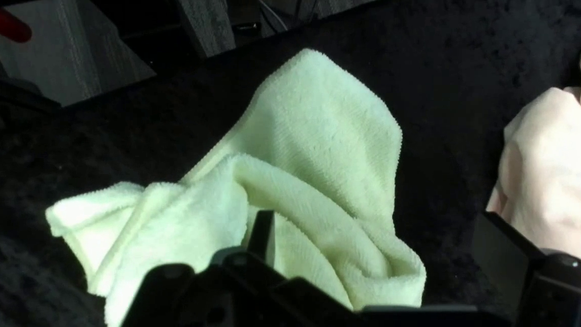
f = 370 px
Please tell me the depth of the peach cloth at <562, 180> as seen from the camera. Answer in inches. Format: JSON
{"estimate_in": 8.2}
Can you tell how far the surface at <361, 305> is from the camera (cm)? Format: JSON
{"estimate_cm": 20.2}
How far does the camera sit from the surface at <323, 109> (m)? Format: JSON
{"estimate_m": 0.219}
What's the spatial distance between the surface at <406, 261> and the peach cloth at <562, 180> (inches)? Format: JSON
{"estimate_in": 4.0}
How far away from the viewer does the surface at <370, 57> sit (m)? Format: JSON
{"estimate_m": 0.259}
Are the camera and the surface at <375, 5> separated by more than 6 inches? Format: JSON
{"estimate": true}
